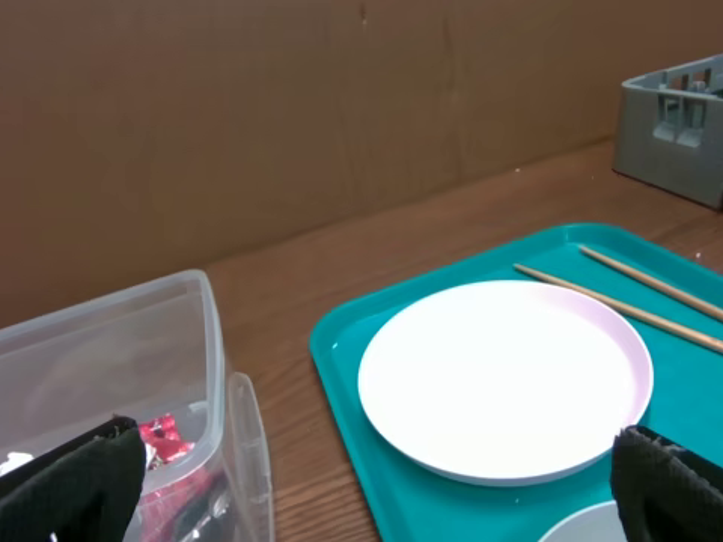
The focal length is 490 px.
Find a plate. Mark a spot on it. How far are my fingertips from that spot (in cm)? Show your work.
Where the fingertips would meet: pixel (375, 445), depth ~ 9.5 cm
Plate: pixel (508, 371), depth ~ 33.6 cm
Ahead = object depth - fingertip depth = 33.6 - 9.5 = 24.1 cm
Right of the fingertips ~ 8.9 cm
Down from the fingertips ~ 3.4 cm
Straight-line distance = sqrt(ahead**2 + right**2 + down**2) = sqrt(24.1**2 + 8.9**2 + 3.4**2) = 25.9 cm
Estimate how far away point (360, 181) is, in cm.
61.7
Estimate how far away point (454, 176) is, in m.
0.656
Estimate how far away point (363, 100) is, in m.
0.575
